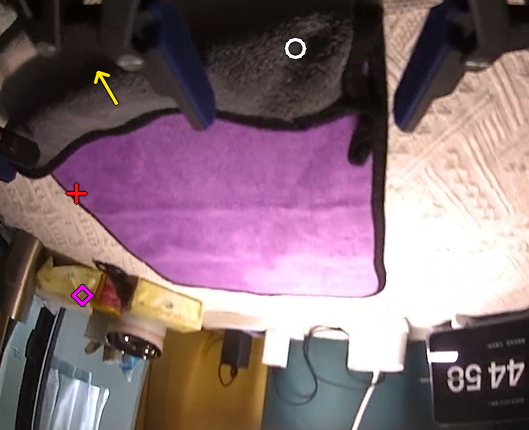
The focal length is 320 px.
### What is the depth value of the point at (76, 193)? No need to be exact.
0.28 metres.

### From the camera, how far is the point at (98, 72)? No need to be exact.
0.14 metres.

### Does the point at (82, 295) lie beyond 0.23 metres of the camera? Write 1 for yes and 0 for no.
1

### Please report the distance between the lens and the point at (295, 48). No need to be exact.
0.11 metres.

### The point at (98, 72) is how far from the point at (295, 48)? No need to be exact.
0.11 metres.

